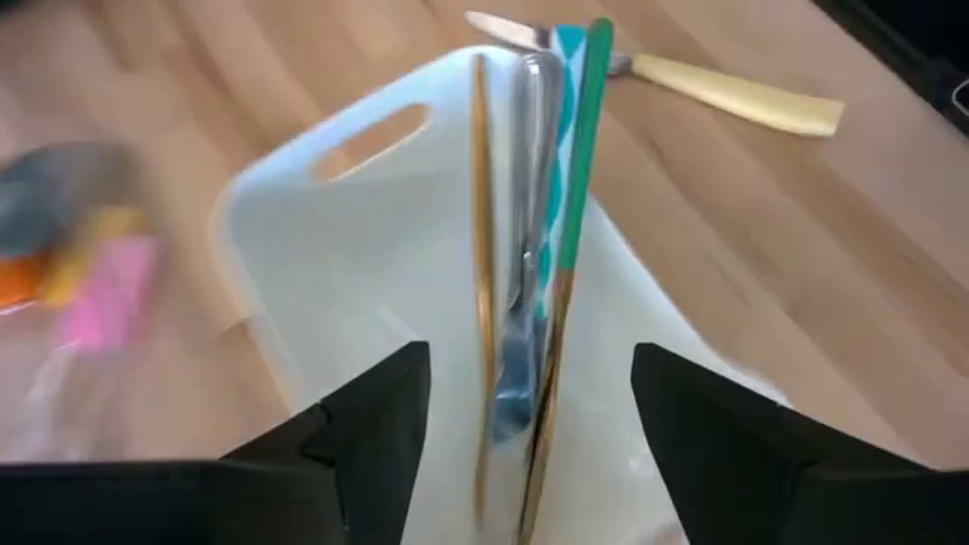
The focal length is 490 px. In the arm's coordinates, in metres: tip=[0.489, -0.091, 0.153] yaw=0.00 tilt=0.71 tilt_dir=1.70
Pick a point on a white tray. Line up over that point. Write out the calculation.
White tray: at (327, 227)
Spot straight below the gripper: (542, 407)
Offset right in the image ~ -0.098 m
Offset up in the image ~ 0.082 m
Image right, in the arm's axes = (cos(yaw), sin(yaw)) = (cos(0.00), sin(0.00)) = (1.000, 0.000)
Image up, in the arm's axes = (-sin(yaw), cos(yaw)) = (0.000, 1.000)
Move = offset right * image right + offset up * image up = -0.098 * (1.000, 0.000) + 0.082 * (0.000, 1.000) = (-0.098, 0.082) m
Goal = tip + move = (0.489, -0.091) + (-0.098, 0.082) = (0.391, -0.009) m
Distance to move = sqrt((-0.098)**2 + 0.082**2) = 0.128 m
Lined up before the move (within 0.02 m)? 0.128 >= 0.02, so no
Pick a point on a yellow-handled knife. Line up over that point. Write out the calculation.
Yellow-handled knife: at (727, 93)
Spot straight below the gripper: (542, 407)
Offset right in the image ~ 0.106 m
Offset up in the image ~ 0.164 m
Image right, in the arm's axes = (cos(yaw), sin(yaw)) = (cos(0.00), sin(0.00)) = (1.000, 0.000)
Image up, in the arm's axes = (-sin(yaw), cos(yaw)) = (0.000, 1.000)
Move = offset right * image right + offset up * image up = 0.106 * (1.000, 0.000) + 0.164 * (0.000, 1.000) = (0.106, 0.164) m
Goal = tip + move = (0.489, -0.091) + (0.106, 0.164) = (0.595, 0.073) m
Distance to move = sqrt(0.106**2 + 0.164**2) = 0.195 m
Lined up before the move (within 0.02 m)? 0.195 >= 0.02, so no
